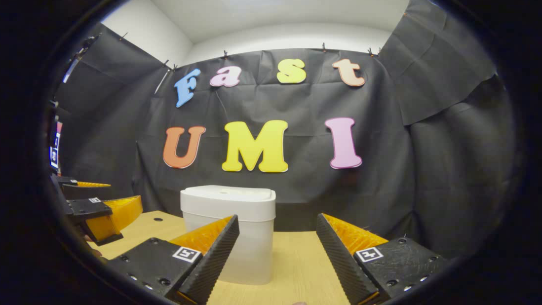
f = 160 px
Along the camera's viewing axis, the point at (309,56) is 88.2 cm out.
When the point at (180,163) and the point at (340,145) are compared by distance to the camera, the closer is the point at (340,145).
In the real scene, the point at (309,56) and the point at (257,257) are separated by 123.1 cm, point to point.
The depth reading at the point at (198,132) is 87.4 cm.
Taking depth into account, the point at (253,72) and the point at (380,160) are 98.6 cm apart.
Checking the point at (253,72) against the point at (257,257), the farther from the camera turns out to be the point at (253,72).
